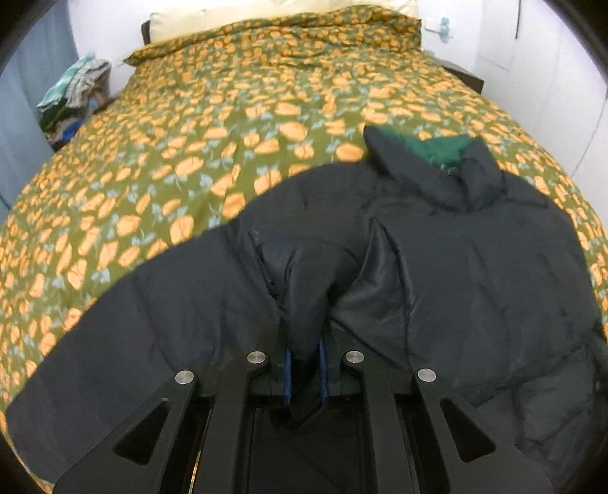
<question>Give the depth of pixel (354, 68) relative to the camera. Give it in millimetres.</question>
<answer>About 571 millimetres</answer>
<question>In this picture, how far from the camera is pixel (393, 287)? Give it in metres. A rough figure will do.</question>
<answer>About 0.16 metres</answer>
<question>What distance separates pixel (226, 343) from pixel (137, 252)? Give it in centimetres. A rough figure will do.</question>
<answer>About 15 centimetres</answer>
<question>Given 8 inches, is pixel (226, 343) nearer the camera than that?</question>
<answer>Yep</answer>
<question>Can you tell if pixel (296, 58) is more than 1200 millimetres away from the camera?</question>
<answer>Nope</answer>
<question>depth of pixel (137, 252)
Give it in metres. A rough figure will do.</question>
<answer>About 0.21 metres</answer>
